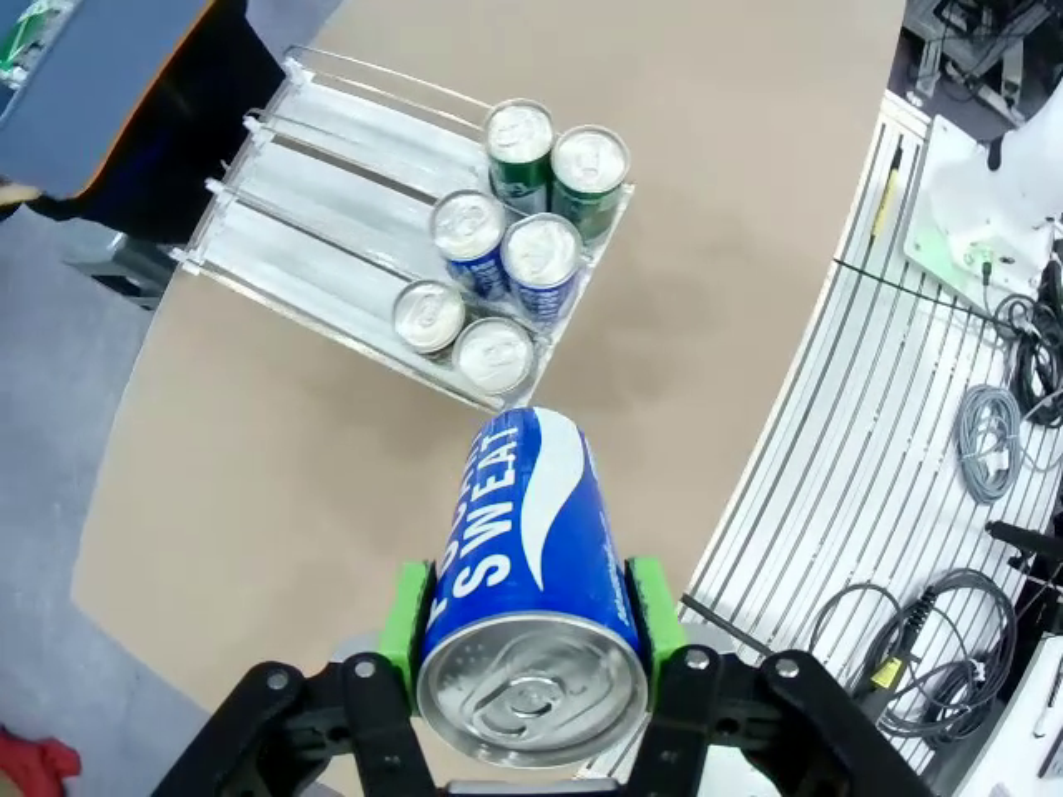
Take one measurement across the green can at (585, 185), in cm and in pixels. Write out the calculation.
Physical size ≈ 4.5 cm
Edges: (553, 185), (620, 185)
Apparent size = 620 - 553 = 67 px
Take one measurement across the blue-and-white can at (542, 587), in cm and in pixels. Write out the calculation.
Physical size ≈ 4.2 cm
Edges: (437, 587), (623, 587)
Apparent size = 623 - 437 = 186 px
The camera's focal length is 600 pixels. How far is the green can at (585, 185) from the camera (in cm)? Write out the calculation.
Depth = focal length × physical size / apparent size = 600 × 4.5 / 67 = 40.3 cm
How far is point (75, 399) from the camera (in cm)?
144.7
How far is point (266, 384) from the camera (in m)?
0.529
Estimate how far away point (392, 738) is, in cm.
8.5
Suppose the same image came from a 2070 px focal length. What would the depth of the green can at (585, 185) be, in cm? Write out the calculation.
Depth = focal length × physical size / apparent size = 2070 × 4.5 / 67 = 139.0 cm
